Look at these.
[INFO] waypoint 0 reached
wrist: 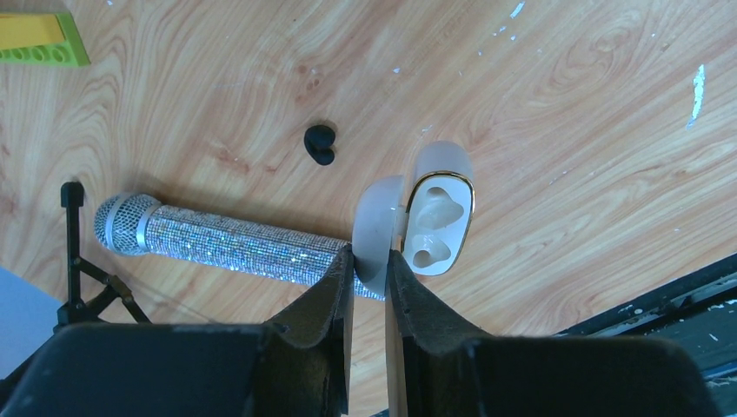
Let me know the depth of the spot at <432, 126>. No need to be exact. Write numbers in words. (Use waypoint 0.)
nine inches

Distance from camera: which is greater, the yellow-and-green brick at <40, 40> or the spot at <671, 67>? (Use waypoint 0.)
the yellow-and-green brick at <40, 40>

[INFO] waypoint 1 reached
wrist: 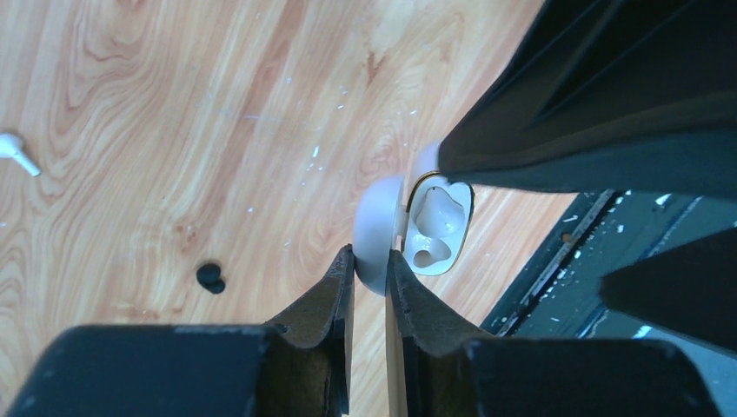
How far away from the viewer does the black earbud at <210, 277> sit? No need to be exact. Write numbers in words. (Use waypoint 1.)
twelve inches

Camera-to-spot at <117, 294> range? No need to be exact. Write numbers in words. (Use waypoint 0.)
fourteen inches

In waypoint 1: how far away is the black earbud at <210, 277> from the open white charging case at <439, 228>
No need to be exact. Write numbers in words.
ten inches

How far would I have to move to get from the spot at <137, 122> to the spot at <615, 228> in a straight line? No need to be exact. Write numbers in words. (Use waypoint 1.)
sixteen inches

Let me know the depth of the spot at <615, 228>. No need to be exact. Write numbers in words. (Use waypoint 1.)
thirteen inches

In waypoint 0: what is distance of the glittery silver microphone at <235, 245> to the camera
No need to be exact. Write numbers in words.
eleven inches

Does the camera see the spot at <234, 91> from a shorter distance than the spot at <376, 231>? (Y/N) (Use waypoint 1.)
N

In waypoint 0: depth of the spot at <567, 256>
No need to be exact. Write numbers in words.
ten inches

